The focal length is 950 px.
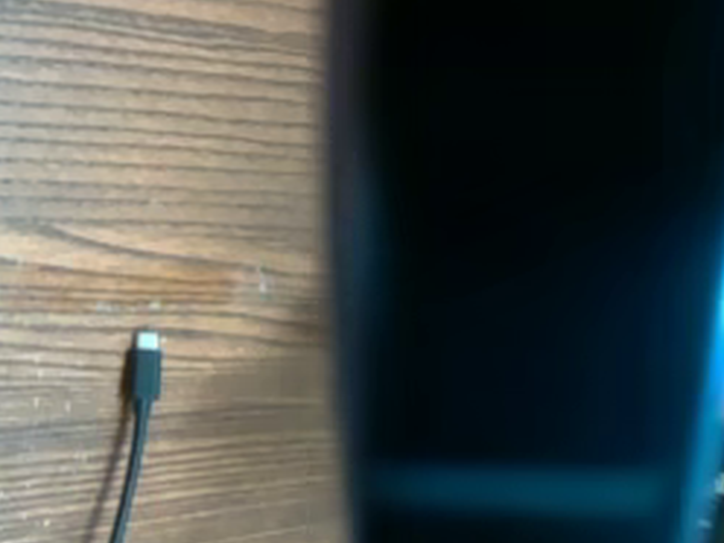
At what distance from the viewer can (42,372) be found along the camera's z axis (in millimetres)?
355

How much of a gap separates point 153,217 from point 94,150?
0.115 feet

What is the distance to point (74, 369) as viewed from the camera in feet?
1.198

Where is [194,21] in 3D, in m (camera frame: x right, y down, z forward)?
(-0.069, -0.104, 0.411)

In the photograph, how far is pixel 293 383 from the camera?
44.6cm

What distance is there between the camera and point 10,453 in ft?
1.131

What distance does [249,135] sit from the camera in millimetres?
432

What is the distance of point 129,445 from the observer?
38.1 centimetres

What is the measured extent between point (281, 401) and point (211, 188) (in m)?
0.102

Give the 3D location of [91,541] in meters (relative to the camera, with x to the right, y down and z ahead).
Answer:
(-0.102, 0.103, 0.367)

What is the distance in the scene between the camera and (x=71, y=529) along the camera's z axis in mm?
362

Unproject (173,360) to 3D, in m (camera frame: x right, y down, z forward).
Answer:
(-0.076, 0.037, 0.397)

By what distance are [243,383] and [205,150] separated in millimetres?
102

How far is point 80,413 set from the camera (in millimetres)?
365

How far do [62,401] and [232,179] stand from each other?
121mm

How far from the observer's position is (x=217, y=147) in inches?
16.46
